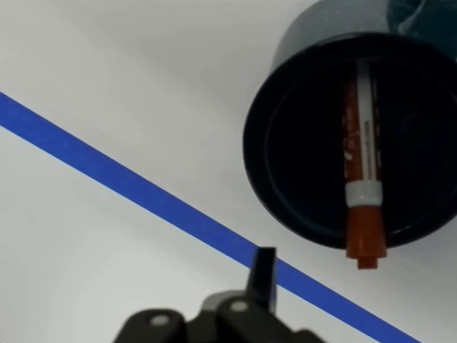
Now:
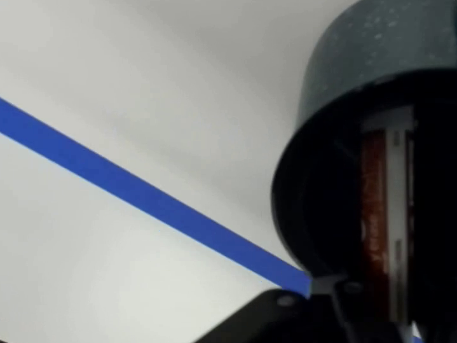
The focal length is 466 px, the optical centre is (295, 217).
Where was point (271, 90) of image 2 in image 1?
[246, 91]
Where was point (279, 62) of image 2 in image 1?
[251, 67]
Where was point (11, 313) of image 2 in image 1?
[10, 311]
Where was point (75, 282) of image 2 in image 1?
[73, 276]
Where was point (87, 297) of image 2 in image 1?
[83, 291]
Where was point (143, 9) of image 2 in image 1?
[141, 26]
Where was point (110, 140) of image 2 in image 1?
[109, 138]
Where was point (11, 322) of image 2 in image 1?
[9, 320]
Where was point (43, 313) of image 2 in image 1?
[41, 309]
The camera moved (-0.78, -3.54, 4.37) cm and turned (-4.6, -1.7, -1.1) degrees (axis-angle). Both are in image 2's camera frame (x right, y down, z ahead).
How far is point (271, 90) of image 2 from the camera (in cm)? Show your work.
In image 1: (246, 91)
Lens distortion: small
Without the rotation = (246, 91) rotated by (4.6, 1.7, 1.1) degrees = (262, 49)
Parallax in y = 49 - 90 = -41 px
Pixels from centre = 49 - 217 = -168 px
Depth = (focal length · move down - pixels from centre · move ahead) / parallax = (466 · (-3.54) - (-168) · 4.37) / (-41) = (-1649.64 - (-734.16)) / (-41) = -915.48 / (-41) = 22.3 cm
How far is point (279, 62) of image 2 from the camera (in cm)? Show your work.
In image 1: (251, 67)
Lens distortion: small
Without the rotation = (251, 67) rotated by (4.6, 1.7, 1.1) degrees = (267, 24)
Parallax in y = 24 - 62 = -38 px
Pixels from centre = 24 - 217 = -193 px
Depth = (focal length · move down - pixels from centre · move ahead) / parallax = (466 · (-3.54) - (-193) · 4.37) / (-38) = (-1649.64 - (-843.41)) / (-38) = -806.23 / (-38) = 21.2 cm
